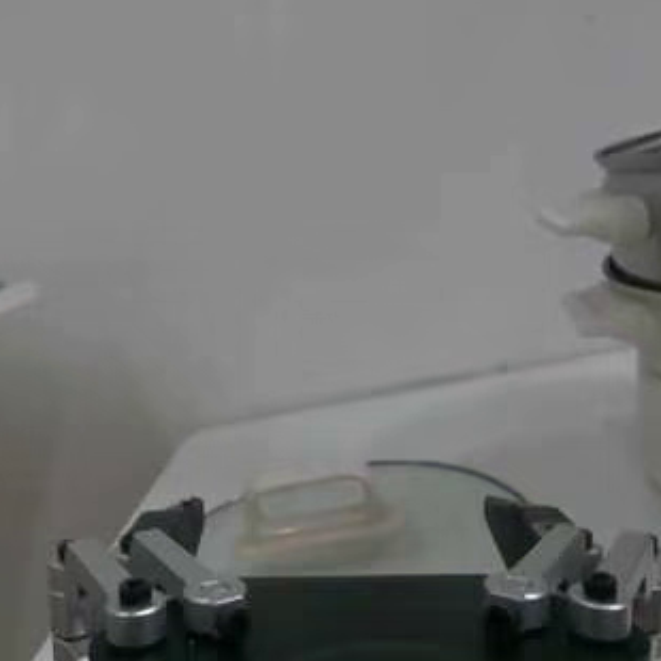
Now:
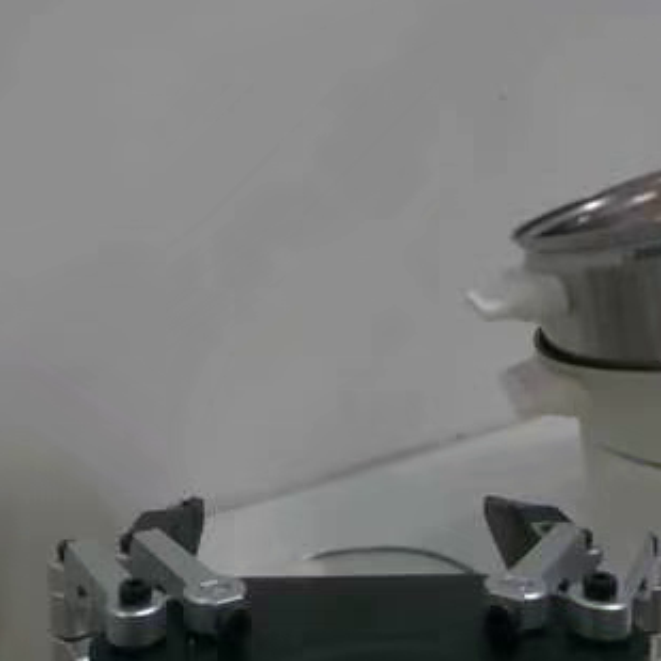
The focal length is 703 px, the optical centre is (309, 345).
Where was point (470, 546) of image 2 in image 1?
[516, 469]
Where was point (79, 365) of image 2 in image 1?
[134, 261]
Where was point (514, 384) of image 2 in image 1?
[579, 309]
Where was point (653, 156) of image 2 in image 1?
out of view
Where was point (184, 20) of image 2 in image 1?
out of view
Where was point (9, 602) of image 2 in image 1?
[51, 483]
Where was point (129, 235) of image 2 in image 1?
[193, 133]
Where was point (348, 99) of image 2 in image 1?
[430, 7]
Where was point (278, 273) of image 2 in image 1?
[339, 185]
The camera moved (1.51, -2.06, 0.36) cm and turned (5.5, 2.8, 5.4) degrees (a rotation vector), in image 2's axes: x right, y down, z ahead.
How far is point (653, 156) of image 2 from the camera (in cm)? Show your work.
Same point in image 1: out of view, so can't triangulate
Estimated depth ≈ 68.4 cm
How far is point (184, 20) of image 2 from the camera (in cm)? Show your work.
Same point in image 1: out of view, so can't triangulate
Estimated depth ≈ 68.8 cm
